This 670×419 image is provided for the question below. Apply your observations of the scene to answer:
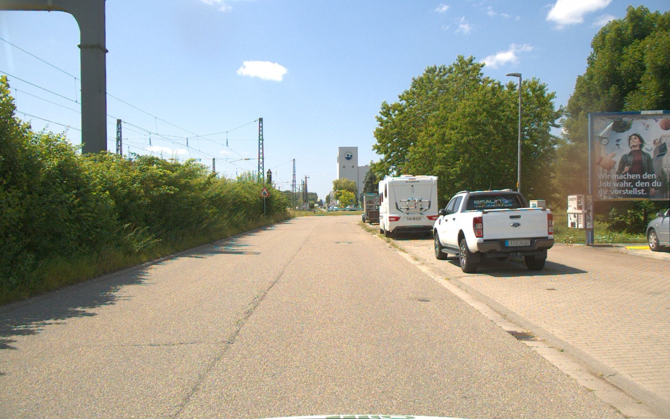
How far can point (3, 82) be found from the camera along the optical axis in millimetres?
9350

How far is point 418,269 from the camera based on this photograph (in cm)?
1389

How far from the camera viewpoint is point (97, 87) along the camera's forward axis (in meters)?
19.2

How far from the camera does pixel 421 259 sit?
1612 centimetres

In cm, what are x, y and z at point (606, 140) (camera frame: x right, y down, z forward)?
(886, -209, 1877)

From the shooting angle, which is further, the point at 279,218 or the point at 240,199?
the point at 279,218

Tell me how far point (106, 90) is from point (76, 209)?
393 inches

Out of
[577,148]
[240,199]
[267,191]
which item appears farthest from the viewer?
[267,191]

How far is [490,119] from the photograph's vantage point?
30.7m

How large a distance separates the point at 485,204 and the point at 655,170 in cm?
841

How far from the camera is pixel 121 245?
44.7ft

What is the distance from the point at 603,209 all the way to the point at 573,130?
4.04 m

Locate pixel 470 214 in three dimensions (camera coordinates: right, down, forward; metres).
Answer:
(2.91, 0.17, 12.62)

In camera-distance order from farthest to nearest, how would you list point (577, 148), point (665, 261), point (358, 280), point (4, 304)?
point (577, 148), point (665, 261), point (358, 280), point (4, 304)

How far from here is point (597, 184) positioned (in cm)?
1877

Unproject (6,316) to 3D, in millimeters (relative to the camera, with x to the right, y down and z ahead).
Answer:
(-4479, 1416, 7558)

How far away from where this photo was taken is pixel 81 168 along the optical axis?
11195 mm

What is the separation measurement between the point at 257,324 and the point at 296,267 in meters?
6.71

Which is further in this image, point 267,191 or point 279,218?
point 279,218

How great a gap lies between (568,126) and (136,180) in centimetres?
2087

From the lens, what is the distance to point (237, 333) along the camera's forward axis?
267 inches

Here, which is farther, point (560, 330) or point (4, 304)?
point (4, 304)

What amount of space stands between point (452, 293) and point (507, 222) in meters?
2.73
